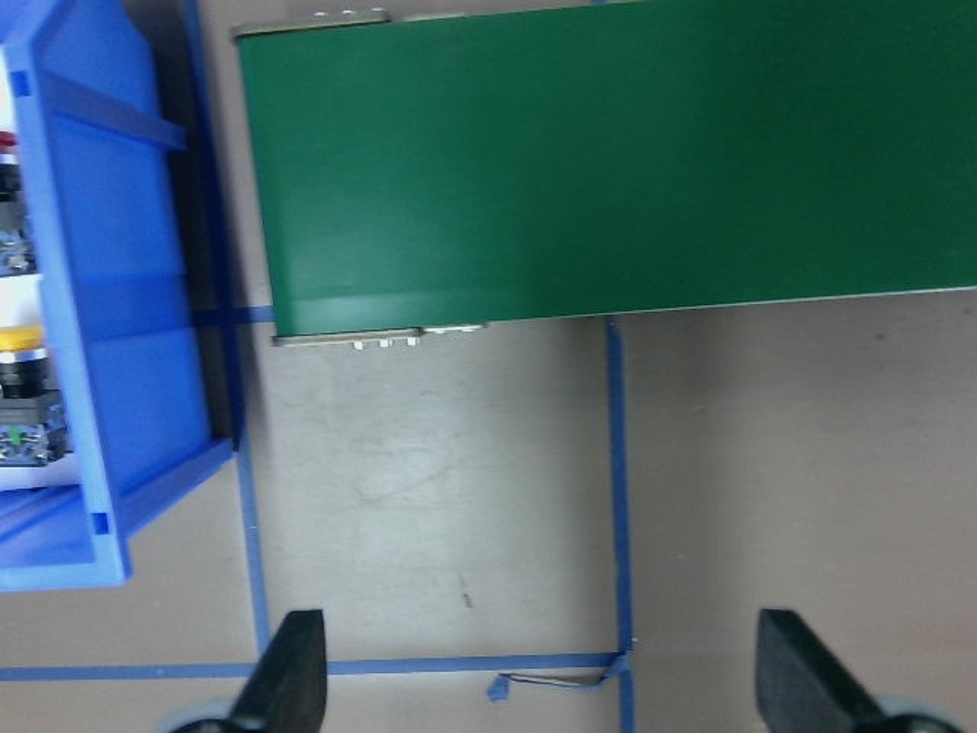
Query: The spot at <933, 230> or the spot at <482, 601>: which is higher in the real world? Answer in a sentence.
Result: The spot at <933, 230> is higher.
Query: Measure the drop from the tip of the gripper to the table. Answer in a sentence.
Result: The tips are 286 millimeters up.
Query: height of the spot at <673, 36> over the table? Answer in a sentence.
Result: Its height is 66 millimeters.
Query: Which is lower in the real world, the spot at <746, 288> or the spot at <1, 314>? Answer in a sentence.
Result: It's the spot at <1, 314>.
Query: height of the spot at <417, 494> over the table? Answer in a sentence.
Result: It's 0 millimeters up.
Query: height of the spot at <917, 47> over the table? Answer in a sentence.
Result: Its height is 63 millimeters.
